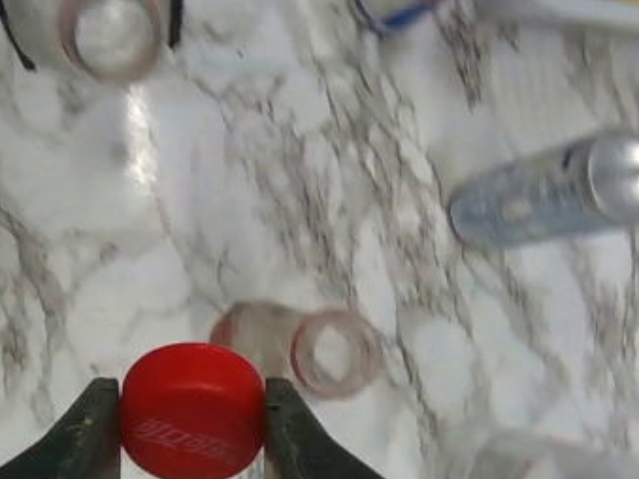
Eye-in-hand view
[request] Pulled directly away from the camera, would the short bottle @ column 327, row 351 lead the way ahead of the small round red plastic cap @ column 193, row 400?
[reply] Yes.
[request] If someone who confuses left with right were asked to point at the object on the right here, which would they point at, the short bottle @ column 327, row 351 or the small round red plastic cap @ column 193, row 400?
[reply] The small round red plastic cap.
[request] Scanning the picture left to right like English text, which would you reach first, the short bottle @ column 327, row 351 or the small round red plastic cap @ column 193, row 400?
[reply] The small round red plastic cap.
